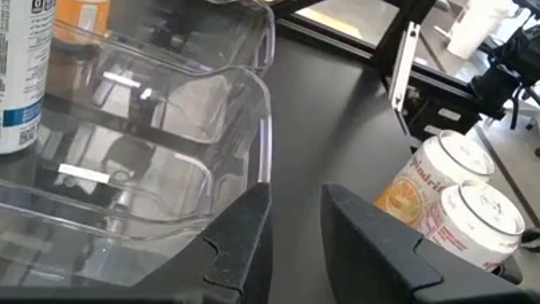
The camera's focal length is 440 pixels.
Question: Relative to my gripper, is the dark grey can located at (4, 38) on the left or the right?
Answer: Left, that's it.

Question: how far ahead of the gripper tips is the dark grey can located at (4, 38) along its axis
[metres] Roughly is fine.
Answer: About 0.17 m along the axis.

